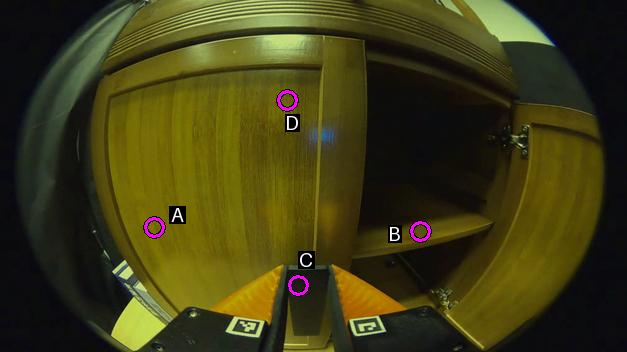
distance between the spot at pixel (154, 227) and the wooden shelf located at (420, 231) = 30 cm
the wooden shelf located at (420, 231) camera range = 21 cm
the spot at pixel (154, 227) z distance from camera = 14 cm
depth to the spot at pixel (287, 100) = 13 cm
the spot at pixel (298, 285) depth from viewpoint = 13 cm
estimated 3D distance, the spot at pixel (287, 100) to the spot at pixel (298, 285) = 16 cm
